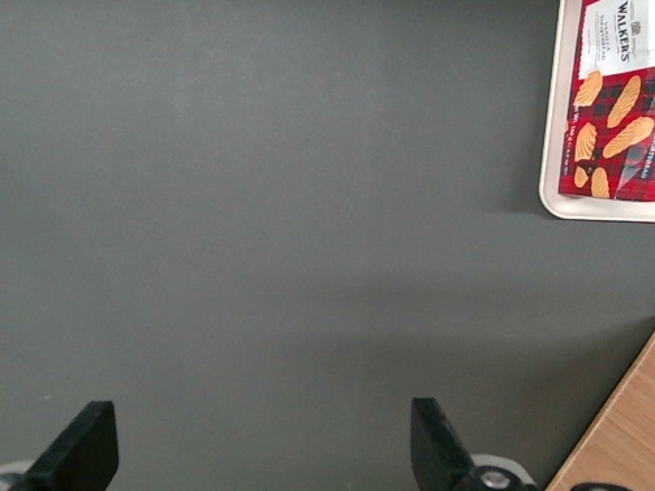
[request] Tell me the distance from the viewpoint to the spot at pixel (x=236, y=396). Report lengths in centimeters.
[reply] Roughly 61.1 centimeters
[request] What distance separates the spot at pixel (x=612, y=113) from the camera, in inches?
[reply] Roughly 19.7 inches
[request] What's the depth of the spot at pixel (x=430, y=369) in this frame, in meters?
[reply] Roughly 0.612 meters
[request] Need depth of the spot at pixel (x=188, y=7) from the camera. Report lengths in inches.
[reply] Roughly 20.8 inches
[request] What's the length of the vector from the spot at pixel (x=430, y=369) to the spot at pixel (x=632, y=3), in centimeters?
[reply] Roughly 42.3 centimeters
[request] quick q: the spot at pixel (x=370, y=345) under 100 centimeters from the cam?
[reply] Yes
